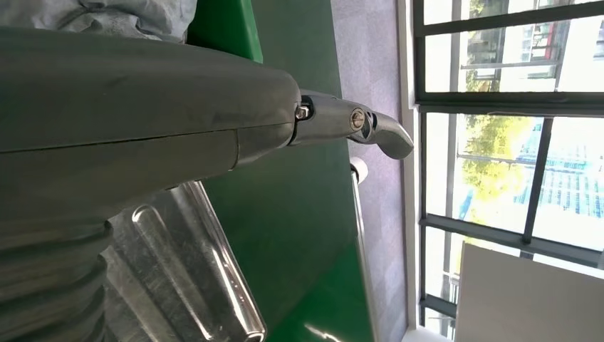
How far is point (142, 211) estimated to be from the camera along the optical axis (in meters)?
0.293

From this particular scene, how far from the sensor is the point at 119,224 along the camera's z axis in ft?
0.913
